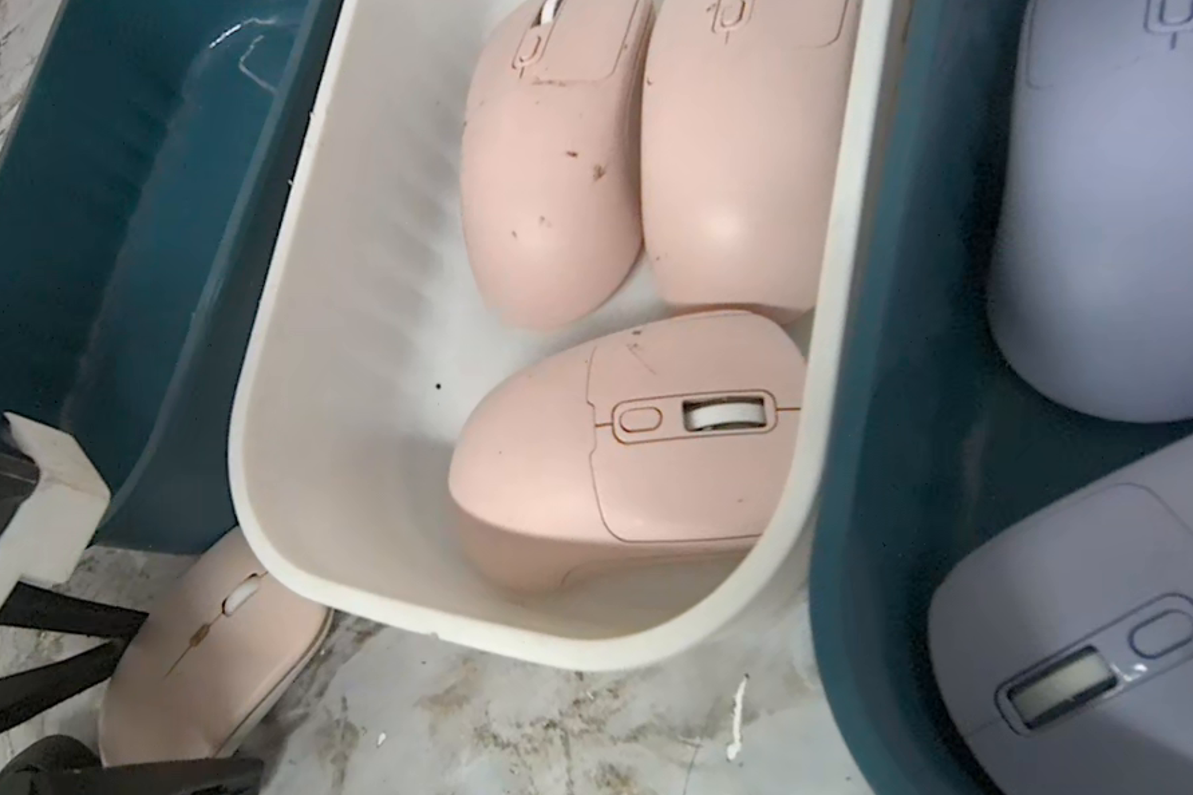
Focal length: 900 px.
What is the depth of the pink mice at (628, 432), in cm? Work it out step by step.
Physical size ≈ 5.4 cm
Edge pixels: (609, 336), (653, 559)
Size in pixels = √((653 - 609)² + (559 - 336)²) = 227 px
Distance = focal length × physical size / size in pixels = 900 × 5.4 / 227 = 21.4 cm
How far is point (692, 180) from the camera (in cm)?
23.5
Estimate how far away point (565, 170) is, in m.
0.256
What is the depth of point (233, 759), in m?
0.285
